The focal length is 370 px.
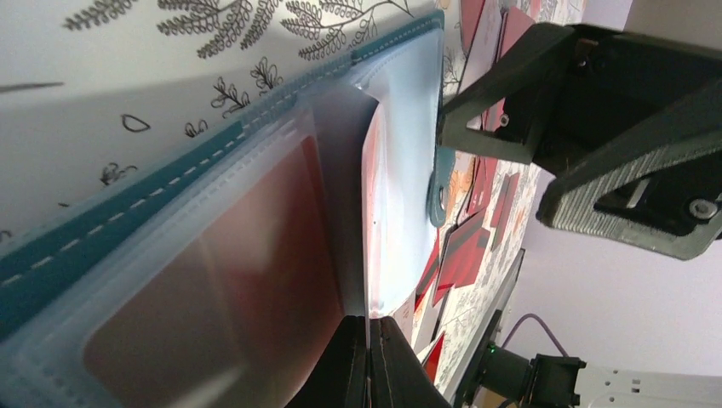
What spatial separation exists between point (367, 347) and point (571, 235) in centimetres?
76.2

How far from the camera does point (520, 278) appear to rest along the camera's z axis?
80.5 centimetres

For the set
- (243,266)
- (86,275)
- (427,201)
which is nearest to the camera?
(86,275)

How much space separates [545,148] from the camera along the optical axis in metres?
0.189

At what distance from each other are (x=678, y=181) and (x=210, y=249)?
153mm

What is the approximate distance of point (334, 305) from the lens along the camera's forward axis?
115mm

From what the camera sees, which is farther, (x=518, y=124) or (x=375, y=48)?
(x=518, y=124)

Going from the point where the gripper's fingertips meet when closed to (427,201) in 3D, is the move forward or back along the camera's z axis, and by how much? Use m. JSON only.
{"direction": "forward", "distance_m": 0.057}

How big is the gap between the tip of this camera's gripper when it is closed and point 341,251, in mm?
25

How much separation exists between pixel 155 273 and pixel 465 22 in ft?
0.512

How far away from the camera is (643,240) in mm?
129

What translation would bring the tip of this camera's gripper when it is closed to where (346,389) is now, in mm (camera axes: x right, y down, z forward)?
(-5, -4, -36)

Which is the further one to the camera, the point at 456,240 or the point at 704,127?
the point at 456,240

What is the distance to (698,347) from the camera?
0.661 metres

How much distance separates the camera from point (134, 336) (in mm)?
60

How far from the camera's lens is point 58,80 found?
4.7 cm

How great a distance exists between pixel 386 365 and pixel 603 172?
0.283ft

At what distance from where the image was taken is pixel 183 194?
6.4 centimetres

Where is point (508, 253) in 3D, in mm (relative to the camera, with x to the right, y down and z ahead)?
(225, 78, 567)

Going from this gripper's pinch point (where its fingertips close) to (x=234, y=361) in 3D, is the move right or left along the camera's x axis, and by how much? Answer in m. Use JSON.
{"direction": "left", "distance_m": 0.031}

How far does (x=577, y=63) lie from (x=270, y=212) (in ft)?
0.549

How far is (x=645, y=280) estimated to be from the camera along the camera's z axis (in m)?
0.671

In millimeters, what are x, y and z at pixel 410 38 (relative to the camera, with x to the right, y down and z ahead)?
(15, -52, 116)

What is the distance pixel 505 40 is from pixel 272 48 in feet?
0.619

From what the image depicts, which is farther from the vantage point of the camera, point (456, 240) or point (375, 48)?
point (456, 240)

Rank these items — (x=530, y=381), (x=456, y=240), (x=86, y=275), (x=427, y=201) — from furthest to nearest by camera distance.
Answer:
(x=530, y=381)
(x=456, y=240)
(x=427, y=201)
(x=86, y=275)

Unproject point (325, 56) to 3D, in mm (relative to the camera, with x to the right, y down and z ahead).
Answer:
(-9, -36, 90)
